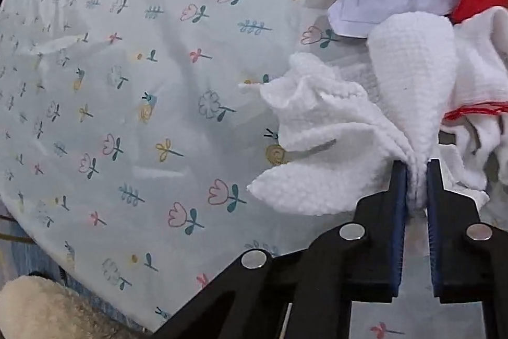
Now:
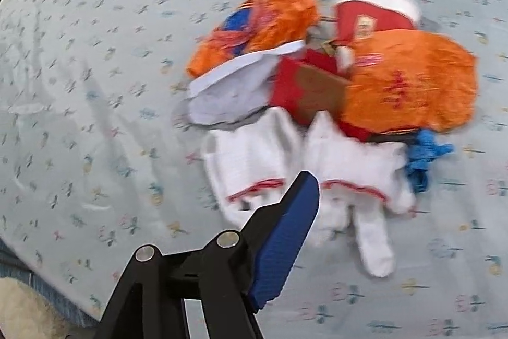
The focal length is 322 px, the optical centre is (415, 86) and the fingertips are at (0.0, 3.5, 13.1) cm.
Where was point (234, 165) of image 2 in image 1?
[442, 82]
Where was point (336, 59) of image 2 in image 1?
out of view
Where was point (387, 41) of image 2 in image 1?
out of view
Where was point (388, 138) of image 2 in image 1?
out of view
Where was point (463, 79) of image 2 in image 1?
out of view
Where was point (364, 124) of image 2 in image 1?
out of view
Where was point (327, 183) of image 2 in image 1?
out of view
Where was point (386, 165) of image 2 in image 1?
out of view
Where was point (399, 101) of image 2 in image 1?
out of view
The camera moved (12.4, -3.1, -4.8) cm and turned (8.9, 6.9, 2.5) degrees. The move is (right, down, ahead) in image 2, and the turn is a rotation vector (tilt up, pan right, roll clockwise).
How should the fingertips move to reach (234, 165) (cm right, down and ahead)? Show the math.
Match in image 1: (442, 82)
Lens distortion: too large to triangulate
Estimated depth ≈ 21.0 cm
Right of the camera ≈ -13.7 cm
Down from the camera ≈ 6.0 cm
Offset = (right, down, depth) − fingertips = (-13.7, 6.0, 21.0) − (0.0, 3.5, 13.1) = (-13.7, 2.5, 7.9) cm
Would the fingertips close on that exact spot? no
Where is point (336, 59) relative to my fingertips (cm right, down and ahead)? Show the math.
Match in image 1: out of view, so can't triangulate
Estimated depth ≈ 28.1 cm
Right of the camera ≈ -7.1 cm
Down from the camera ≈ -2.4 cm
Offset = (right, down, depth) − fingertips = (-7.1, -2.4, 28.1) − (0.0, 3.5, 13.1) = (-7.1, -5.9, 15.0) cm
Would the fingertips close on that exact spot? no
